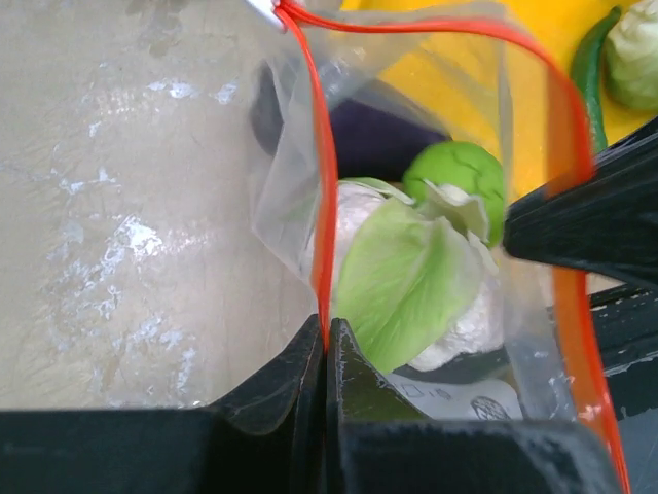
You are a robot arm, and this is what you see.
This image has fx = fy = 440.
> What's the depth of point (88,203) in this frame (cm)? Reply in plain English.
The distance from the camera to point (88,203) is 36.0 centimetres.
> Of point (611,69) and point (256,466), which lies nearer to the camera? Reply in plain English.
Of point (611,69) and point (256,466), the shallower in depth is point (256,466).
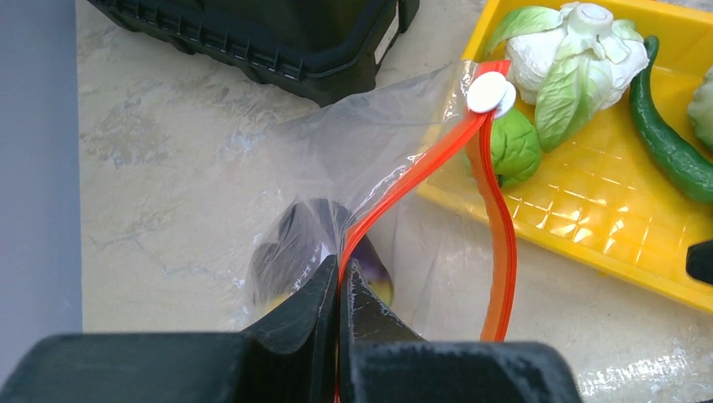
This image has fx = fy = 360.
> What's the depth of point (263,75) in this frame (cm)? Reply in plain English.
The distance from the camera to point (263,75) is 40.9 centimetres.
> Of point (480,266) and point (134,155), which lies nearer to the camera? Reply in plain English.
Of point (480,266) and point (134,155), the shallower in depth is point (480,266).
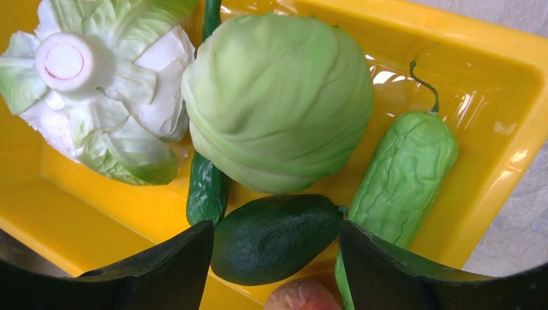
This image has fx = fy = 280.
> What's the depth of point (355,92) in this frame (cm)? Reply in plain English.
The distance from the camera to point (355,92) is 13.1 centimetres.
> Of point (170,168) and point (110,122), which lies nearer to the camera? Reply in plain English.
Of point (170,168) and point (110,122), the shallower in depth is point (110,122).
